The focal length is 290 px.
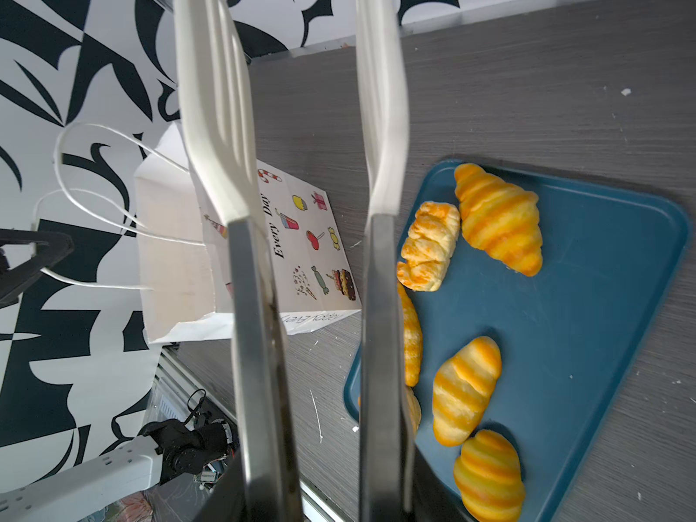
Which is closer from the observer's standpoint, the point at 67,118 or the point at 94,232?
the point at 67,118

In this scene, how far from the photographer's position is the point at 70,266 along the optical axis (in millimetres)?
560

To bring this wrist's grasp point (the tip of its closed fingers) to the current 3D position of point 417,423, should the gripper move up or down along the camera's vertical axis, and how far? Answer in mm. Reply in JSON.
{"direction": "down", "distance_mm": 146}

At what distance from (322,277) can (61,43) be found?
60.7cm

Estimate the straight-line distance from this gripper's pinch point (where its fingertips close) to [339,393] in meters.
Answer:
0.405

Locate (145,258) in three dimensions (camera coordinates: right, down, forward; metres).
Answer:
(-0.236, -0.003, 0.325)

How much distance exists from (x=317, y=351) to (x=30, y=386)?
1.945ft

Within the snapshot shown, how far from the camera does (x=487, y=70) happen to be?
1.377 feet

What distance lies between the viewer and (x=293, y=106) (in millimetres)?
607

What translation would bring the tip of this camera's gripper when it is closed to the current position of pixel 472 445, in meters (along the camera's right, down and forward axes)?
(0.147, 0.145, 0.246)

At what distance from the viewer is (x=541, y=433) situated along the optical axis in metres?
0.333

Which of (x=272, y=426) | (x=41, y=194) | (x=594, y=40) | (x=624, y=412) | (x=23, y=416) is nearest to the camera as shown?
(x=272, y=426)

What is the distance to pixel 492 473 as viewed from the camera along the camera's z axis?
0.314 meters

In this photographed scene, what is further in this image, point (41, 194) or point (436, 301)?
point (41, 194)

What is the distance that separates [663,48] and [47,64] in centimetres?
86.9

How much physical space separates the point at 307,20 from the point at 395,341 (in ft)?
2.250

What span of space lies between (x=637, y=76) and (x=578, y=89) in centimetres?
4.8

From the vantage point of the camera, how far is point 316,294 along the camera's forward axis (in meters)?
0.378

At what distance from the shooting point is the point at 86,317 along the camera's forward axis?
23.61 inches

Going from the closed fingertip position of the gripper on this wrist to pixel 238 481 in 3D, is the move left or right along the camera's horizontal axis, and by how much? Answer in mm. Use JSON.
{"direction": "left", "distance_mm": 18}

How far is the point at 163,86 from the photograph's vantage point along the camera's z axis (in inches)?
24.75

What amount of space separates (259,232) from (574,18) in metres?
0.503

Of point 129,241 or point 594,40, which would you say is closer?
point 594,40

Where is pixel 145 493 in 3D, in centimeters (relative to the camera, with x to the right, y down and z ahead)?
(-51.1, 55.0, 69.9)

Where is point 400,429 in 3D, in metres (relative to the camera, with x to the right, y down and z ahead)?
(0.012, 0.037, 0.068)

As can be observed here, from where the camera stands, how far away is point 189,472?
477 mm

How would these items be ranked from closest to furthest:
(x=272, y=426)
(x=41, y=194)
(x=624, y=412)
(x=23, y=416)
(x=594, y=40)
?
(x=272, y=426) → (x=624, y=412) → (x=594, y=40) → (x=41, y=194) → (x=23, y=416)
